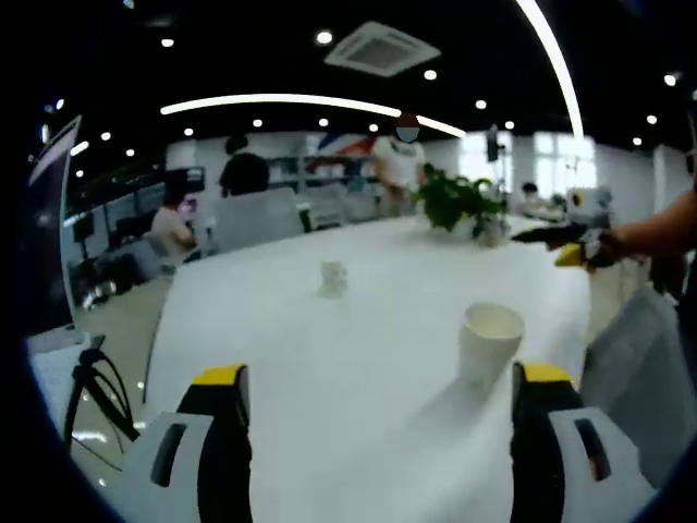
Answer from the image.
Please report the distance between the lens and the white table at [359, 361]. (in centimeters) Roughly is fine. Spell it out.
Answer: thirty-two centimetres
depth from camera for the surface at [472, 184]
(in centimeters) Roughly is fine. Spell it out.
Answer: eighty-one centimetres
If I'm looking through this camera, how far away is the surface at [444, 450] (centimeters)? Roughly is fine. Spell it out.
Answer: seventeen centimetres
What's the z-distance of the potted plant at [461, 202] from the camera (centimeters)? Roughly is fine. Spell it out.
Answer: eighty centimetres
